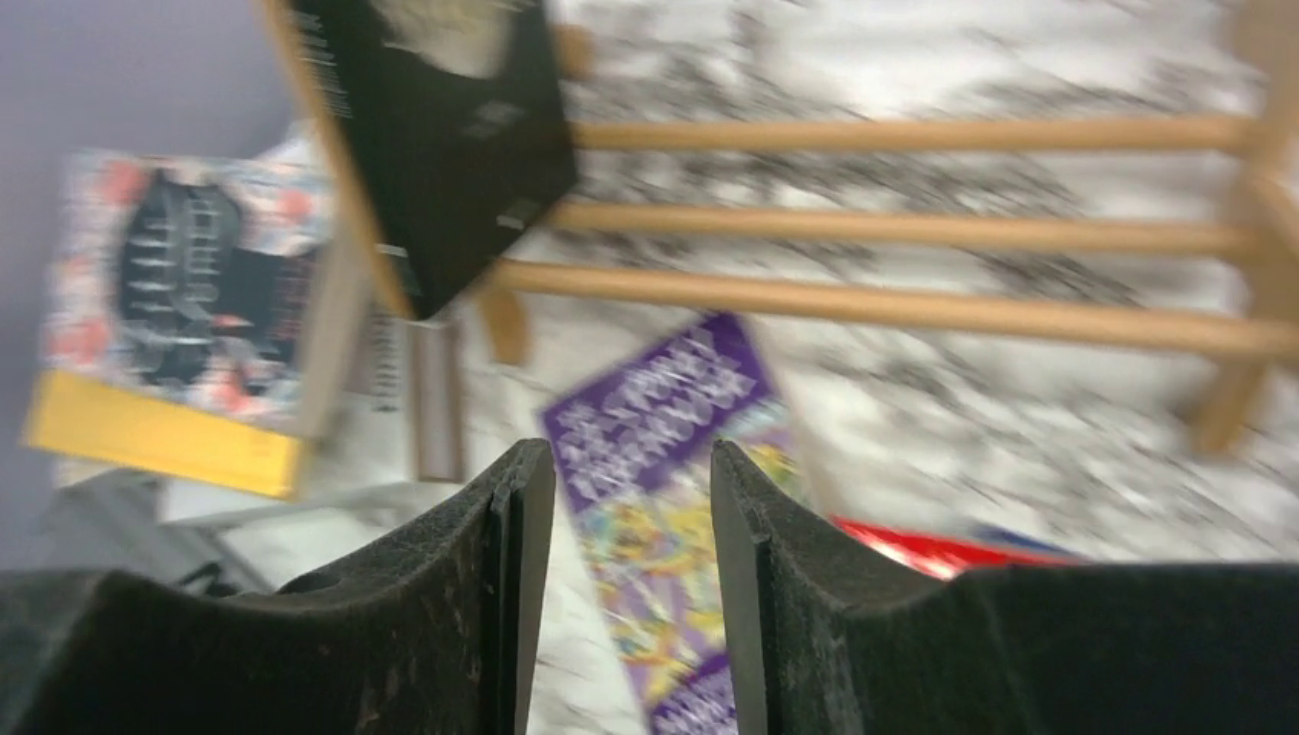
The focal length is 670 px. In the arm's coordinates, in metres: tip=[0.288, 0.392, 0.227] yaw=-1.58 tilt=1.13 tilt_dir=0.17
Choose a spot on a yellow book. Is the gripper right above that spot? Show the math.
Yellow book: at (92, 420)
Spot straight below the gripper: (784, 493)
Gap right in the image ≈ -0.383 m
Gap up in the image ≈ 0.044 m
Image right, in the arm's axes = (cos(yaw), sin(yaw)) = (cos(-1.58), sin(-1.58)) = (-0.009, -1.000)
Image up, in the arm's axes = (-sin(yaw), cos(yaw)) = (1.000, -0.009)
Move = gap right × image right + gap up × image up = -0.383 × (-0.009, -1.000) + 0.044 × (1.000, -0.009) = (0.047, 0.383) m
New position = tip + move = (0.288, 0.392) + (0.047, 0.383) = (0.335, 0.775) m
Distance to move = √(0.047² + 0.383²) = 0.386 m
Lined up (within 0.02 m)? 0.386 ≥ 0.02, so no
